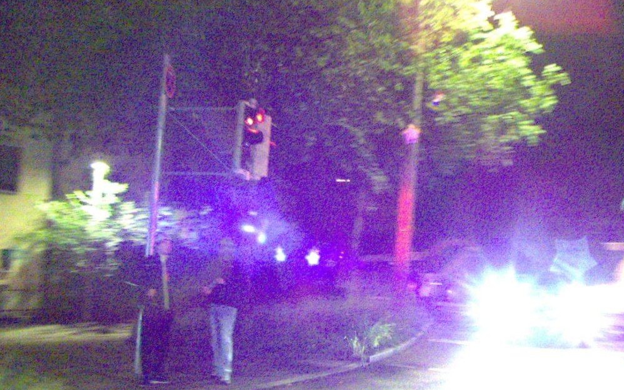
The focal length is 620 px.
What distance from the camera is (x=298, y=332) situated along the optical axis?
10.5 metres

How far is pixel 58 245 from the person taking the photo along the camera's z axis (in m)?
17.4

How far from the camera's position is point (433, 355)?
31.8 feet

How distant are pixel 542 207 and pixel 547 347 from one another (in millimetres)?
25232

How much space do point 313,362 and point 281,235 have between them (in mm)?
14425

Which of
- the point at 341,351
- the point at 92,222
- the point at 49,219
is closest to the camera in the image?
the point at 341,351

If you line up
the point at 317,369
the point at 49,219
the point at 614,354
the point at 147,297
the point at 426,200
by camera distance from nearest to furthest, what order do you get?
the point at 147,297
the point at 317,369
the point at 614,354
the point at 49,219
the point at 426,200

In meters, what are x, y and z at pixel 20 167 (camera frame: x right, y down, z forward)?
(-7.67, -0.62, 17.66)

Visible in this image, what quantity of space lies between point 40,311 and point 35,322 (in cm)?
84

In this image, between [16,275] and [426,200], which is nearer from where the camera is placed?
[16,275]

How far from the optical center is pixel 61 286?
64.6ft

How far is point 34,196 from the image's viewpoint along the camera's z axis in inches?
697

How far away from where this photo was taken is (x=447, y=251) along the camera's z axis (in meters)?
47.4

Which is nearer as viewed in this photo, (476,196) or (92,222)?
(92,222)

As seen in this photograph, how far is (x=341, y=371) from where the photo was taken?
8458 millimetres

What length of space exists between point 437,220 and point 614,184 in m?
19.0

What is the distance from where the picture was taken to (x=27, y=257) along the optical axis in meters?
17.5

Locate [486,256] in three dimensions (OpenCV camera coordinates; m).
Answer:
(11.65, 3.88, 39.89)

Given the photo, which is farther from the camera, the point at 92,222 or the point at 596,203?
the point at 596,203

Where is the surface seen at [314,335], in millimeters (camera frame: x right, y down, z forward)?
(54, 2267, 10196)

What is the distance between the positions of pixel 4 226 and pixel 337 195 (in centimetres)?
970

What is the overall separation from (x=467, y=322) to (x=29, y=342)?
963 cm

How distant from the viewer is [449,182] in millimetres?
49495
